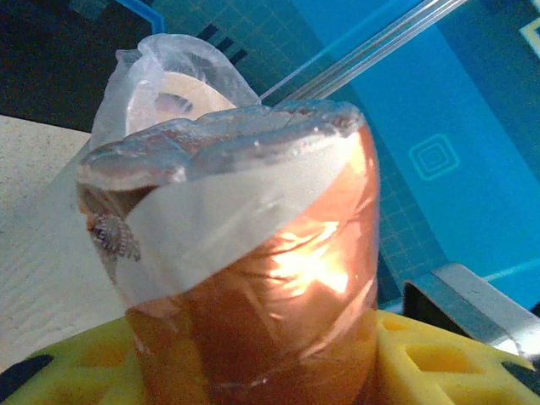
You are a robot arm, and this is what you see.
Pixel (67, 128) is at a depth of 0.555 m.
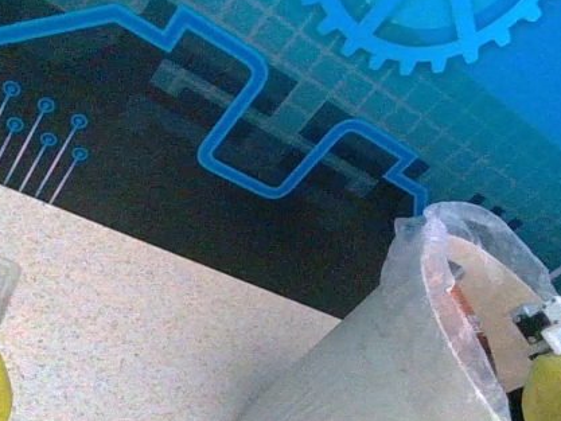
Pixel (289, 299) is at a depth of 0.798 m.
